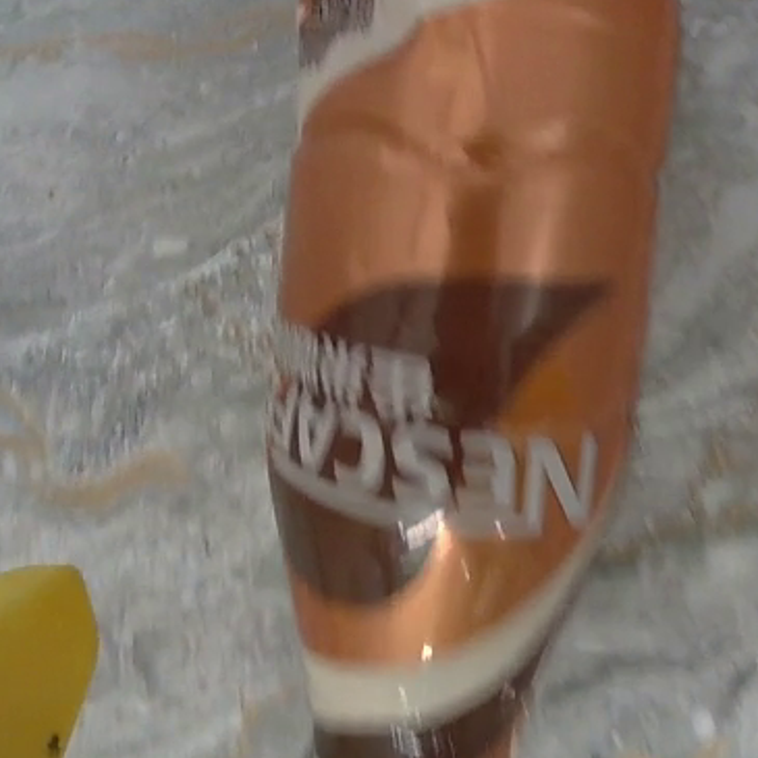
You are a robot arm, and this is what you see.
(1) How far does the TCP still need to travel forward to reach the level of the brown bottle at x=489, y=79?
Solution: Something like 28 millimetres.
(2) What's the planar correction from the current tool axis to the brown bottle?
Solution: Move 1 millimetre right and 53 millimetres up to align with the brown bottle.
